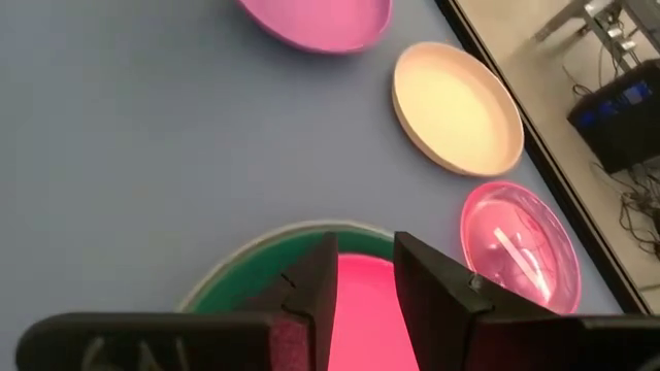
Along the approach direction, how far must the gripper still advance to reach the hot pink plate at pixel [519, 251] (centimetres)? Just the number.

21.2

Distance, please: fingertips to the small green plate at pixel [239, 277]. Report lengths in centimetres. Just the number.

15.3

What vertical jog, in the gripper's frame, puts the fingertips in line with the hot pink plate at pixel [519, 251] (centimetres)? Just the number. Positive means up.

-13.4

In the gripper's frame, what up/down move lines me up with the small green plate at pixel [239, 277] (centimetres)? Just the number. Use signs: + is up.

-8.7

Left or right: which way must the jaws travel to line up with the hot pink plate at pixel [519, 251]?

right

